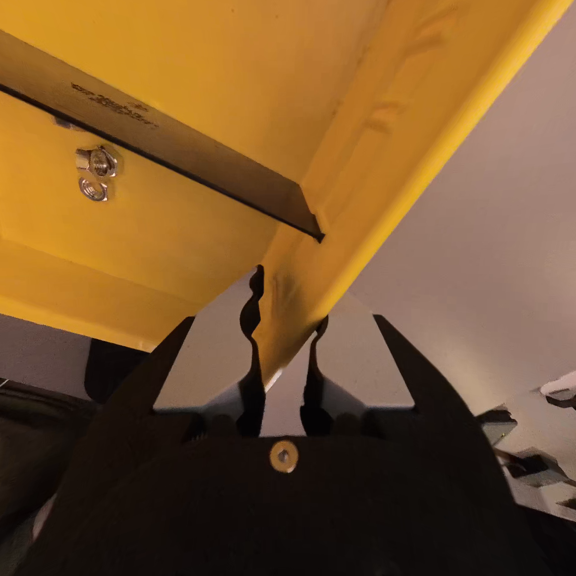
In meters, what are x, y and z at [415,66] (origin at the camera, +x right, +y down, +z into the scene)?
(0.043, -0.075, 0.082)

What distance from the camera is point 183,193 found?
161 mm

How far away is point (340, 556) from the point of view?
0.126ft

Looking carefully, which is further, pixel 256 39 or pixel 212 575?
pixel 256 39

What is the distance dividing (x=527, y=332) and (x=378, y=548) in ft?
1.031

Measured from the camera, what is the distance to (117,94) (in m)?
0.122

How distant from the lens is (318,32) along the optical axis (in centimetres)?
11.6

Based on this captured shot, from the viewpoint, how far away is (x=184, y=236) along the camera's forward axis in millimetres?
179

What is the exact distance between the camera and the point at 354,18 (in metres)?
0.114

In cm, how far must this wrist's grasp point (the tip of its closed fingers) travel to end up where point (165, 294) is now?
11.9

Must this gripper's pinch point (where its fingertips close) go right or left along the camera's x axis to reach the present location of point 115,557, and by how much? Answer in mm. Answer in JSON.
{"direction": "left", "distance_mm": 26}

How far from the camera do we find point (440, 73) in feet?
0.228

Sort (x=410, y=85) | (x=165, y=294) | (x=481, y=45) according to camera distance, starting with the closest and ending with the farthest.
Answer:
(x=481, y=45) < (x=410, y=85) < (x=165, y=294)

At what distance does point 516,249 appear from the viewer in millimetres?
192

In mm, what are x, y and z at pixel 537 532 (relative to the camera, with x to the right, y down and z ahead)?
(1169, 1146, 1132)

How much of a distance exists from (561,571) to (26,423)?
1953 millimetres

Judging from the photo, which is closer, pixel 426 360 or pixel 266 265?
pixel 426 360

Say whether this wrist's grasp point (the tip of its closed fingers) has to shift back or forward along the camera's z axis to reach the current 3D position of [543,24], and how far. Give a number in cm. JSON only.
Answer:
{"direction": "back", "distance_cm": 10.3}

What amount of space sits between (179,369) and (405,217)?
17.5 centimetres

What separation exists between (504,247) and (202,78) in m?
0.239

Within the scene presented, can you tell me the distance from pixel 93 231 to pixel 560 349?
46.5 centimetres

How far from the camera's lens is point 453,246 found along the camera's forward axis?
7.50 inches

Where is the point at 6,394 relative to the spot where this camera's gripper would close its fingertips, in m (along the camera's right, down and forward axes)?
(-0.382, 0.159, 0.176)

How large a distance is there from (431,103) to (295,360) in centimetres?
24.3

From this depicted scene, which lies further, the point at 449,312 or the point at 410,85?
the point at 449,312

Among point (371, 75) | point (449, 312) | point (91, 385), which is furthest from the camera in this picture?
point (91, 385)

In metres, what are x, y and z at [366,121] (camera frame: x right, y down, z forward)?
(0.033, -0.070, 0.102)
